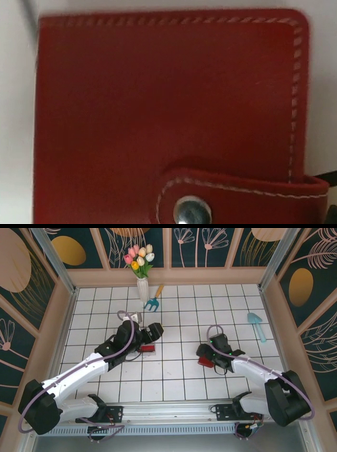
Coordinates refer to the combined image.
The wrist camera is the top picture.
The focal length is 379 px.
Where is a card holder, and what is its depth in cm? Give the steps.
Pixel: (160, 161)
Edges: (34, 161), (304, 161)
Span in the image = 304 − 34 = 270 px
Real span ≈ 7.5 cm
Distance = focal length × real span ÷ span in the image = 379 × 7.5 ÷ 270 = 10.5 cm
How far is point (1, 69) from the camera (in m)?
0.14
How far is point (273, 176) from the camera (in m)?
0.09
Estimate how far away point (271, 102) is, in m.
0.09
